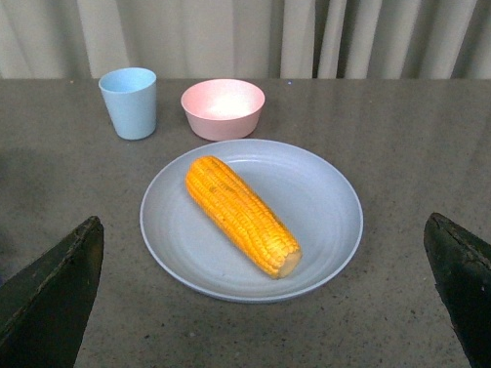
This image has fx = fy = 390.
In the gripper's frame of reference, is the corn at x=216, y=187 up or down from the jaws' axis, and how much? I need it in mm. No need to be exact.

It's 170 mm down.

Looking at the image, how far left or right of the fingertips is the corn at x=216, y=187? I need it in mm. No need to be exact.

23 mm to the left, roughly.

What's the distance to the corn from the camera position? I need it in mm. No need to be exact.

Close to 392 mm.

